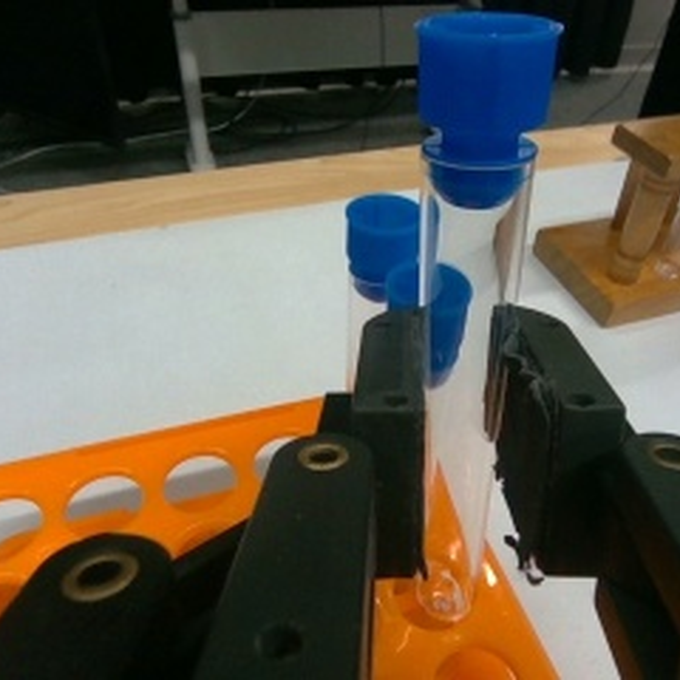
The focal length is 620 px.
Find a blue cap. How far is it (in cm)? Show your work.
Position in the image: (378, 213)
Endpoints: (382, 194), (382, 298)
Size in the image = 298 - 194 = 104 px
Real size ≈ 2.3 cm
Distance = focal length · real size / size in the image = 620 · 2.3 / 104 = 13.7 cm
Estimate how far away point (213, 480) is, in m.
0.212
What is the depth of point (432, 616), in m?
0.131
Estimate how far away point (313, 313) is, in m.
0.284
